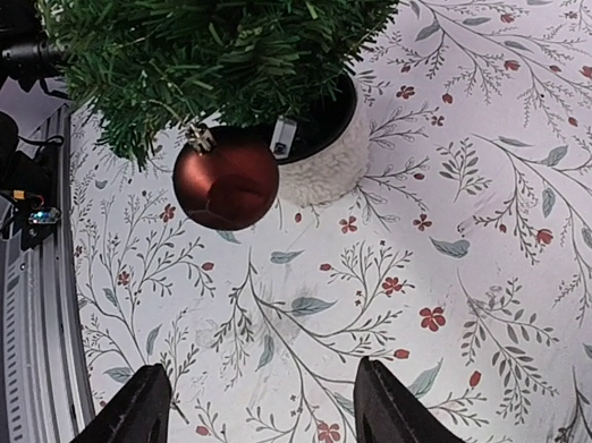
Camera directions only: what left/right, up/down and forward/back move takes the white pot @ (x=319, y=178) to the dark red bauble @ (x=226, y=186)?
left by 0.056 meters, down by 0.005 meters, back by 0.099 meters
Looking at the gripper camera image, is the dark red bauble @ (x=226, y=186) wider than 0.02 meters? Answer yes or no.
yes
